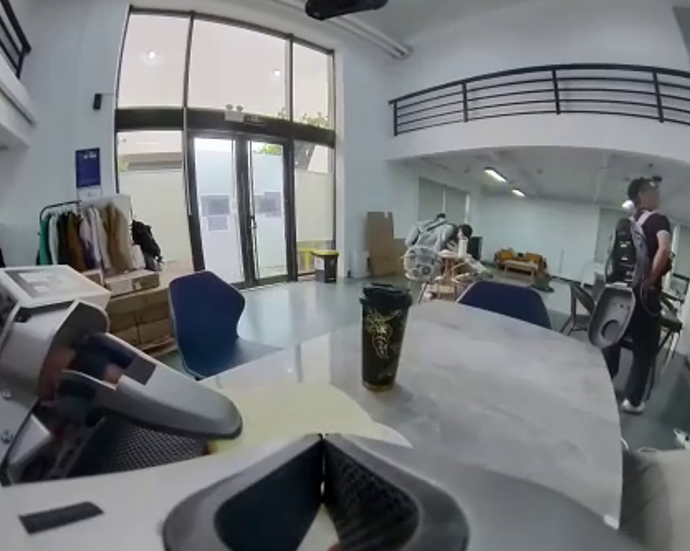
The range from the camera to pixel (460,416) is 0.34 m.
Seen from the camera, of pixel (257,124) and pixel (376,244) the further one is pixel (376,244).
Relative to the camera, pixel (255,229) sits at a depth of 3.68 m.
The front-to-back separation from pixel (384,513) back to pixel (429,199) is 5.31 m.
As far as I can tell, pixel (257,86) is 3.34 m from the camera.
distance from pixel (460,416) to pixel (255,229) is roughly 3.79 m
